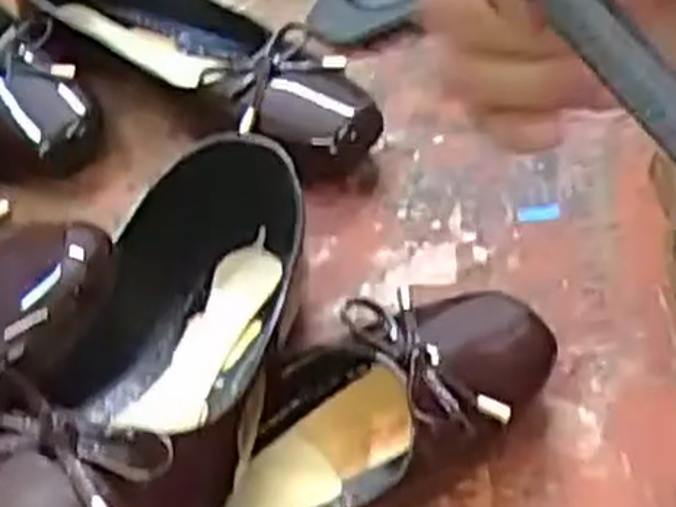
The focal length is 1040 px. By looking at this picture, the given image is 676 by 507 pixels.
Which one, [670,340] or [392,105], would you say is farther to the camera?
[392,105]

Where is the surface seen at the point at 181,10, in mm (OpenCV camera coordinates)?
(-94, -146, 626)

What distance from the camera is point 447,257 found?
0.509 meters

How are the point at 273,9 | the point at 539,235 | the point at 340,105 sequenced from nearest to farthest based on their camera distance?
the point at 539,235
the point at 340,105
the point at 273,9

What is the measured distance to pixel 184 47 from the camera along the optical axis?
63.4 cm

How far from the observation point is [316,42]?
63.1 centimetres

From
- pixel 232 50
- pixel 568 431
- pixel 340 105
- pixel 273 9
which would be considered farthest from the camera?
pixel 273 9

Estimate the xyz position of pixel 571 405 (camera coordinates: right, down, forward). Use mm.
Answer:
(99, 65, 445)

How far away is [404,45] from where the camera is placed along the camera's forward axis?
0.616m

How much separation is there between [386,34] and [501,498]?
31.0 centimetres

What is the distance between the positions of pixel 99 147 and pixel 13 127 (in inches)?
1.89

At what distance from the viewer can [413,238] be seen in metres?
0.516

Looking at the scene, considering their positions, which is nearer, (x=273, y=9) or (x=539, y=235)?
(x=539, y=235)

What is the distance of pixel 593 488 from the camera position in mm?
416

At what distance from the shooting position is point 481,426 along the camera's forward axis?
39.8cm

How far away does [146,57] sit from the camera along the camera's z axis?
0.626 meters

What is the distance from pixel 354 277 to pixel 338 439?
0.309 feet

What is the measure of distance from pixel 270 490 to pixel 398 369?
71 millimetres

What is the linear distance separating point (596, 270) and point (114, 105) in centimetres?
27.2

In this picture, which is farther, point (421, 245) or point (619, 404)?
point (421, 245)

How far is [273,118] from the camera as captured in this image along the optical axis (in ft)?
1.780

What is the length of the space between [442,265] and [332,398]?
0.097 metres

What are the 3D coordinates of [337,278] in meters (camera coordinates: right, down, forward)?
(0.000, 0.012, 0.499)
